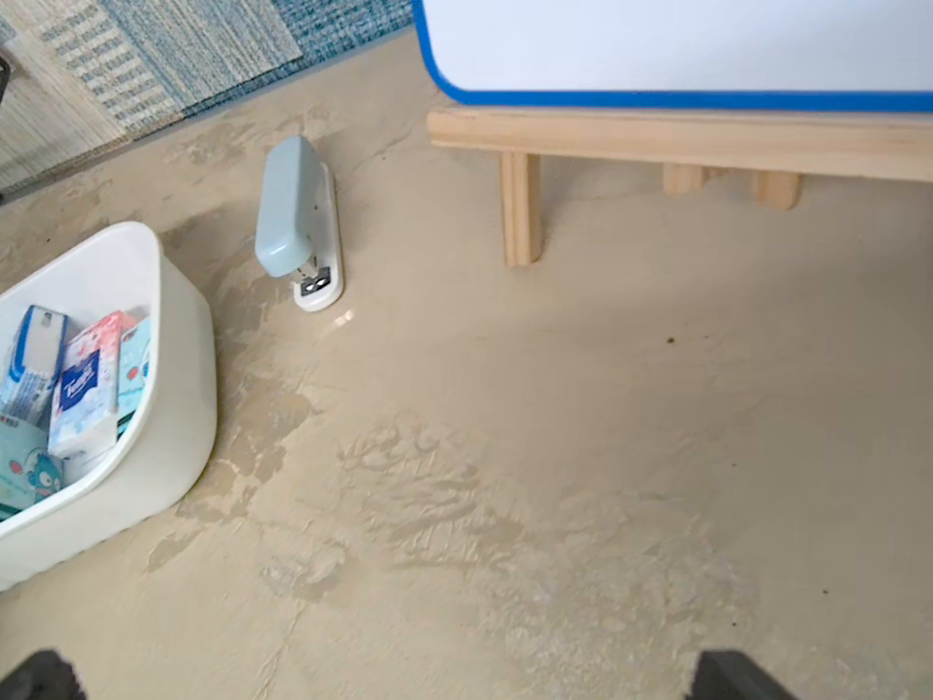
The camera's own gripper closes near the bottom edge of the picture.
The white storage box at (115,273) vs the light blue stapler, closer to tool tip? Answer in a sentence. Go with the light blue stapler.
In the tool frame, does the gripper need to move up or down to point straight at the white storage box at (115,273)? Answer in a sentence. You'd move down.
